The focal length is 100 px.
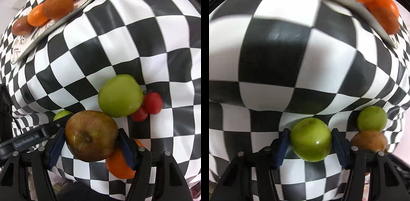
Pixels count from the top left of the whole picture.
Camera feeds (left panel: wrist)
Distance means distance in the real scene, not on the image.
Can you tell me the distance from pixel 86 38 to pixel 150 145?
0.592 ft

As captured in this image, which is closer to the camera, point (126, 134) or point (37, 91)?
point (126, 134)

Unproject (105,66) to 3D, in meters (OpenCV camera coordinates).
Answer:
(0.007, -0.045, 0.123)

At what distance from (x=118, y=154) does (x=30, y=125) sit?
317 mm

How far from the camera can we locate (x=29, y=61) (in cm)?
14.8

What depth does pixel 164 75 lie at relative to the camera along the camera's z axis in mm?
105

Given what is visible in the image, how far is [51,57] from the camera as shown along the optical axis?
126mm

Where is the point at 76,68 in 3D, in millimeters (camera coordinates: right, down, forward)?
(-33, -46, 128)

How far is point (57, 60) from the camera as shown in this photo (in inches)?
4.93

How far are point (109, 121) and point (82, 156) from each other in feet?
0.162

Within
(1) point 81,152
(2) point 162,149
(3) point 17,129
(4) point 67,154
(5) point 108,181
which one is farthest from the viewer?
(3) point 17,129

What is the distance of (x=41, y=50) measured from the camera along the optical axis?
132 mm

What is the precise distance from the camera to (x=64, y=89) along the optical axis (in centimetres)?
15.4

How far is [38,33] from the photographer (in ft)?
0.499

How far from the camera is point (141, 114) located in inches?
5.18

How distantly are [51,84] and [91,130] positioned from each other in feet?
0.359

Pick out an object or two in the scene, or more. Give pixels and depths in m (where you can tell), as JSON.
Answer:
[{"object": "larger green apple", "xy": [120, 96]}, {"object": "orange", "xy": [120, 164], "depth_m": 0.094}, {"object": "tray", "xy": [40, 35], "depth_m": 0.120}, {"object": "brown fruit", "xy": [21, 27]}, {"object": "checkered cloth", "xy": [130, 40], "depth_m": 0.092}]

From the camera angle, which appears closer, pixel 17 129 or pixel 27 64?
pixel 27 64
